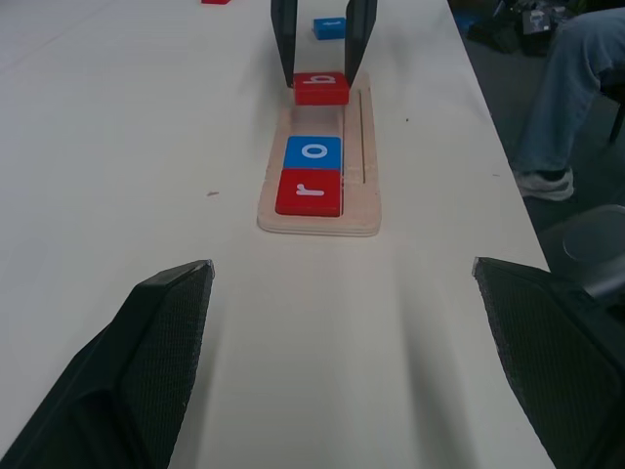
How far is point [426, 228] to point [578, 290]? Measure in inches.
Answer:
4.6 inches
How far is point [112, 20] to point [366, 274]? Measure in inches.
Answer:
15.6 inches
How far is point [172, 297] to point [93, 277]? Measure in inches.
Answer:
4.4 inches
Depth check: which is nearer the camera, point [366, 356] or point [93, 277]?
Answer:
point [366, 356]
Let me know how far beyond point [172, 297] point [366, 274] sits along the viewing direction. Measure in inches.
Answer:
3.6 inches
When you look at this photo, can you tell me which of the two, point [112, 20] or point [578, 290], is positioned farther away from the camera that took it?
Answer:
point [112, 20]
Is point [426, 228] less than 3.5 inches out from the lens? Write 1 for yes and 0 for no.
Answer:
0
